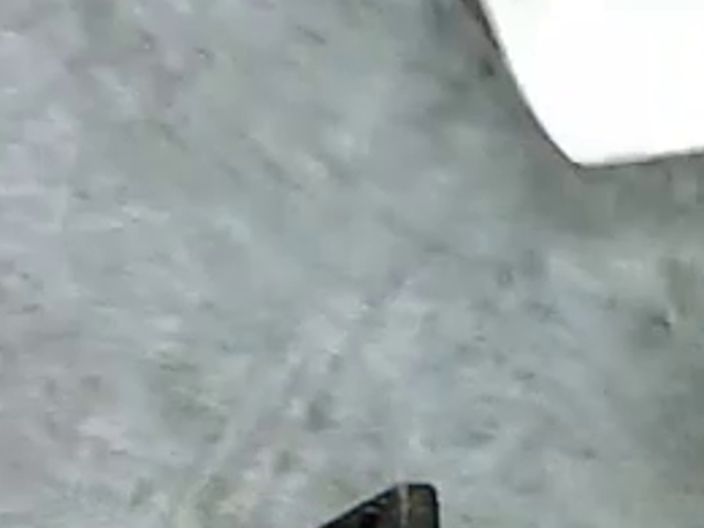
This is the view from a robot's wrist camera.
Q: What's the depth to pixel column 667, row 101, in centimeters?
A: 16.6 cm.
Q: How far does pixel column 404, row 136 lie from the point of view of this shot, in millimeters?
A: 192 mm.
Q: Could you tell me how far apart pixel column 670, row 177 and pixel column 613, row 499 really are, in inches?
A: 2.1 in.
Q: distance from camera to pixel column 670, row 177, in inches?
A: 7.4 in.
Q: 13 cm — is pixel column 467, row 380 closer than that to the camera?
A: No.
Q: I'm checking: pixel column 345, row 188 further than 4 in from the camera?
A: Yes.
